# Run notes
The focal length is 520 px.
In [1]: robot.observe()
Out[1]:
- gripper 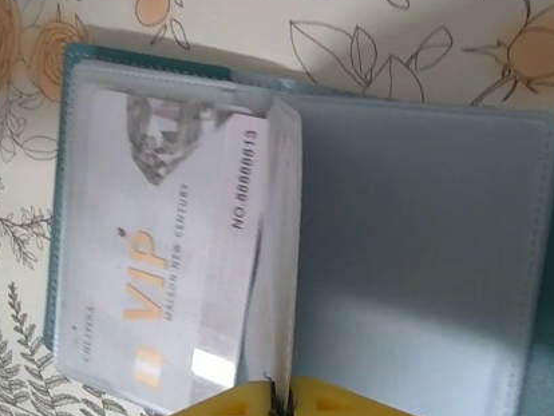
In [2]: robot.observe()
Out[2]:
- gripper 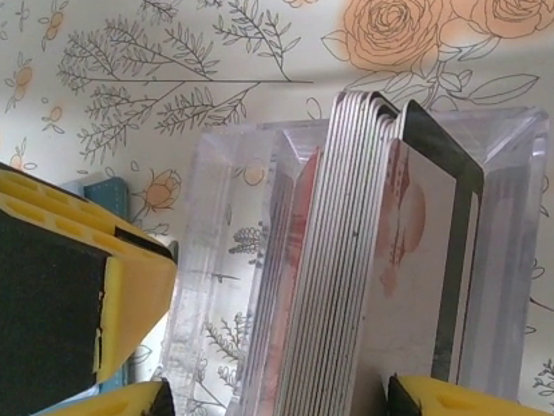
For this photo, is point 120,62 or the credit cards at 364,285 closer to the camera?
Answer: the credit cards at 364,285
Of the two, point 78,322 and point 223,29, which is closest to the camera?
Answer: point 78,322
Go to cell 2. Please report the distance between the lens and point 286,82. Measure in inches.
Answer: 8.1 in
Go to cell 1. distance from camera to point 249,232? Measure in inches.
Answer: 5.2 in
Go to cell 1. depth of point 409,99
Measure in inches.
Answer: 4.6 in
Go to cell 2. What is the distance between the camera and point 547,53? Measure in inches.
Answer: 6.3 in
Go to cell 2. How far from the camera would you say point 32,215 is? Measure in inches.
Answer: 5.2 in
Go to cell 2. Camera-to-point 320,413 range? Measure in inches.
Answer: 3.5 in
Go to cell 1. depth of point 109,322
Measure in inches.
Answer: 6.1 in
